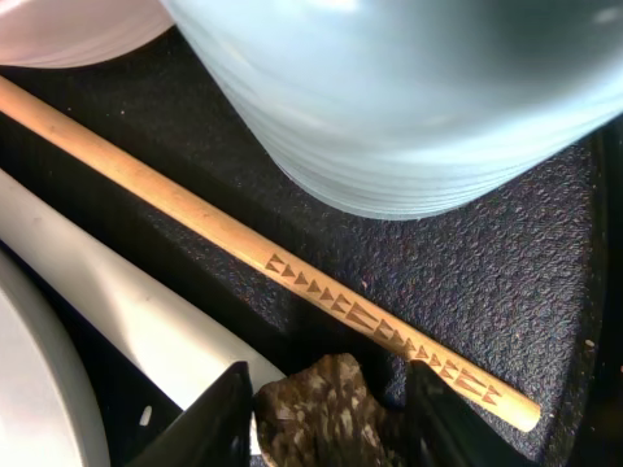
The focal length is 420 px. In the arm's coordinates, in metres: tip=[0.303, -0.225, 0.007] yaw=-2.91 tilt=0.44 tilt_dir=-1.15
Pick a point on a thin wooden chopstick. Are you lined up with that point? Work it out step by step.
Thin wooden chopstick: at (305, 280)
Where the gripper would land: (329, 383)
Gap right in the image ~ -0.006 m
Gap up in the image ~ 0.022 m
Image right, in the arm's axes = (cos(yaw), sin(yaw)) = (cos(-2.91), sin(-2.91)) = (-0.973, -0.230)
Image up, in the arm's axes = (-sin(yaw), cos(yaw)) = (0.230, -0.973)
Move = gap right * image right + gap up * image up = -0.006 * (-0.973, -0.230) + 0.022 * (0.230, -0.973) = (0.011, -0.020) m
Goal = tip + move = (0.303, -0.225) + (0.011, -0.020) = (0.314, -0.245) m
Distance to move = sqrt(0.011**2 + (-0.020)**2) = 0.023 m
Lined up (within 0.02 m)? 0.023 >= 0.02, so no
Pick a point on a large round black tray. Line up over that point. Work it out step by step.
Large round black tray: at (527, 247)
Where the gripper would land: (329, 383)
Gap right in the image ~ 0.047 m
Gap up in the image ~ 0.031 m
Image right, in the arm's axes = (cos(yaw), sin(yaw)) = (cos(-2.91), sin(-2.91)) = (-0.973, -0.230)
Image up, in the arm's axes = (-sin(yaw), cos(yaw)) = (0.230, -0.973)
Move = gap right * image right + gap up * image up = 0.047 * (-0.973, -0.230) + 0.031 * (0.230, -0.973) = (-0.039, -0.041) m
Goal = tip + move = (0.303, -0.225) + (-0.039, -0.041) = (0.264, -0.266) m
Distance to move = sqrt((-0.039)**2 + (-0.041)**2) = 0.057 m
Lined up to begin with (within 0.02 m)? 0.057 >= 0.02, so no
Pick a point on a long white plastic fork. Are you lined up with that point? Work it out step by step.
Long white plastic fork: at (87, 299)
Where the gripper would land: (329, 383)
Gap right in the image ~ -0.062 m
Gap up in the image ~ 0.017 m
Image right, in the arm's axes = (cos(yaw), sin(yaw)) = (cos(-2.91), sin(-2.91)) = (-0.973, -0.230)
Image up, in the arm's axes = (-sin(yaw), cos(yaw)) = (0.230, -0.973)
Move = gap right * image right + gap up * image up = -0.062 * (-0.973, -0.230) + 0.017 * (0.230, -0.973) = (0.064, -0.002) m
Goal = tip + move = (0.303, -0.225) + (0.064, -0.002) = (0.367, -0.227) m
Distance to move = sqrt(0.064**2 + (-0.002)**2) = 0.064 m
Lined up (within 0.02 m)? 0.064 >= 0.02, so no
